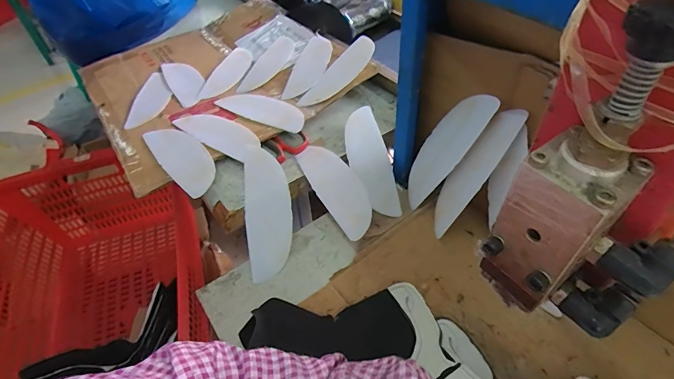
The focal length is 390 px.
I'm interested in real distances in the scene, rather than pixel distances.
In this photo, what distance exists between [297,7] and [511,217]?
0.984 meters

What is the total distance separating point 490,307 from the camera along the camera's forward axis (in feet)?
1.670

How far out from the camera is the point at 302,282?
1.812 feet

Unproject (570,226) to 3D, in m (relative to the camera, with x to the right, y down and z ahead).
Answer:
(0.087, 0.014, 0.146)

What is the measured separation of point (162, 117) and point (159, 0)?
37.1 centimetres

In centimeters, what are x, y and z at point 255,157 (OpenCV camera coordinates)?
(-12.8, -5.0, 61.4)

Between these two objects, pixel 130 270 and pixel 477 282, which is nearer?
pixel 477 282

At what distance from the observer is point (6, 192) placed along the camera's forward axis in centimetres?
84.4

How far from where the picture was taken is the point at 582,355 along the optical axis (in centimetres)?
46.8

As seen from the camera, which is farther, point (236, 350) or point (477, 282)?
point (477, 282)

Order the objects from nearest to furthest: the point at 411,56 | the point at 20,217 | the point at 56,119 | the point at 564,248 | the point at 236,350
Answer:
the point at 564,248, the point at 236,350, the point at 411,56, the point at 20,217, the point at 56,119

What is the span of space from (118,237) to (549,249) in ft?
3.538

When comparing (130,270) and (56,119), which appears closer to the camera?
(130,270)

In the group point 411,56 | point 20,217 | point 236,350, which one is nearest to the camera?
point 236,350

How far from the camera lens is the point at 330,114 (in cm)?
72.0

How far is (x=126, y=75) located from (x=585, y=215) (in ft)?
3.156

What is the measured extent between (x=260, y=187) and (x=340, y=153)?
152 millimetres

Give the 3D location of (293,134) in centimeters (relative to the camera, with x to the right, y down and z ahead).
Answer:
(-7.4, -9.5, 67.4)

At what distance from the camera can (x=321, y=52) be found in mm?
825

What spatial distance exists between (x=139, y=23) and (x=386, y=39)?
0.563 meters

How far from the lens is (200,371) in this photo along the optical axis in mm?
269

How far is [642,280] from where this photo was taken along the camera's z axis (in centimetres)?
14.8

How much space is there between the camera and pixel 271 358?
0.995ft
